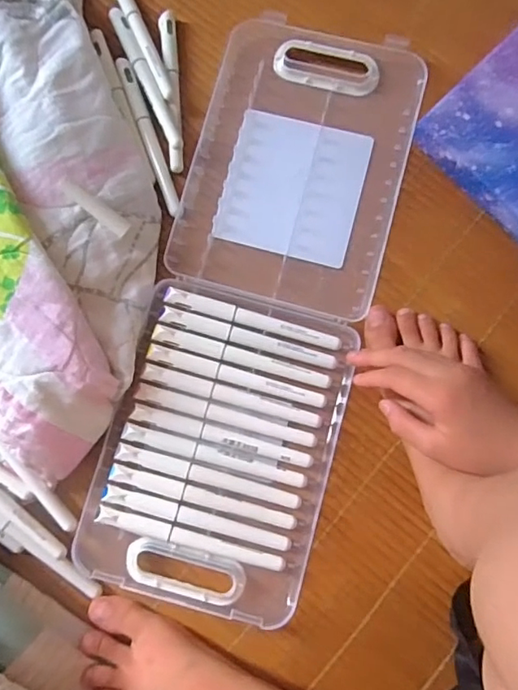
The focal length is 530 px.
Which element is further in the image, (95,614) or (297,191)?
(297,191)

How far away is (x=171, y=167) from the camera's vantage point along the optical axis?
415mm

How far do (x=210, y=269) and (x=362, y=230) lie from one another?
121mm

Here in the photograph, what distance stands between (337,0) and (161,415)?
1.198 ft

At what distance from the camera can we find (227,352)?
385 mm

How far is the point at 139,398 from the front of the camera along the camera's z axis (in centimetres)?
37.8

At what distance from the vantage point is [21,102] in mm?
382

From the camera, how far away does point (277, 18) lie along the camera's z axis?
16.58 inches

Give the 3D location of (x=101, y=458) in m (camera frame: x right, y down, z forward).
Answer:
(-0.110, 0.080, 0.371)

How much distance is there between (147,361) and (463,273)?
9.65 inches

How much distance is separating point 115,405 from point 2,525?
0.11 m

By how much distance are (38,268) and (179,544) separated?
0.21m

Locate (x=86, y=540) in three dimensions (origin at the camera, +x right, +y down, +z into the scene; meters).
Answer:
(-0.120, 0.136, 0.371)

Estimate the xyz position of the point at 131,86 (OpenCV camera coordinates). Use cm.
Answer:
(-10.1, -20.3, 42.1)

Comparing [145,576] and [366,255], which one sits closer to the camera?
[145,576]

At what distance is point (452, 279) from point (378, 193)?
87 mm

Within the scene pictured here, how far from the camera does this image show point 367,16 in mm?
435

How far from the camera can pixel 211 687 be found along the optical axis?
32.9 cm

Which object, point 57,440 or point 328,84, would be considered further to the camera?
point 328,84

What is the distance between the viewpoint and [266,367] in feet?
1.27

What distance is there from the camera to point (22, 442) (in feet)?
1.14
